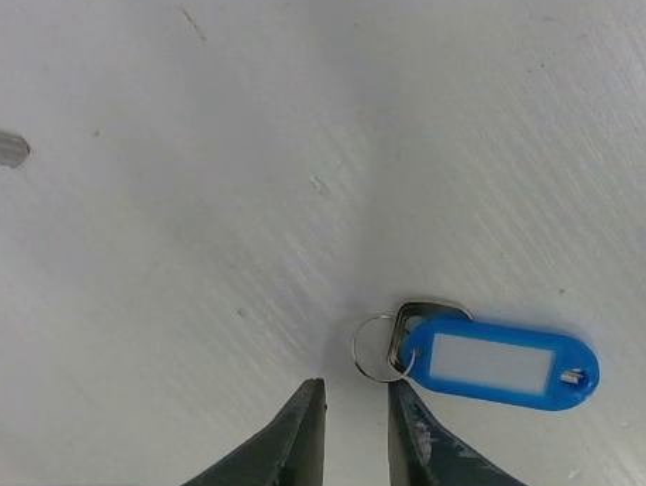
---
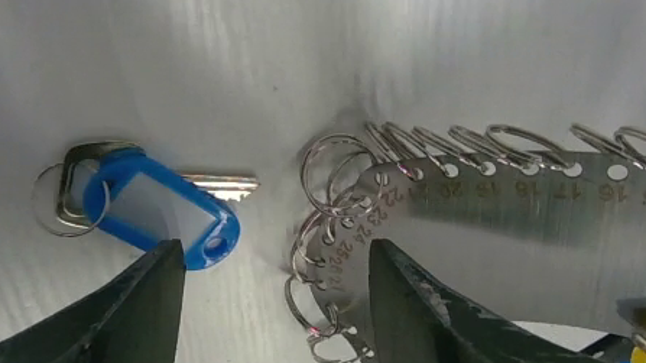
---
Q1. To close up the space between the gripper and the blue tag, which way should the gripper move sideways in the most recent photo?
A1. left

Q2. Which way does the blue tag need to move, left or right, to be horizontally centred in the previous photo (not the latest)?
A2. left

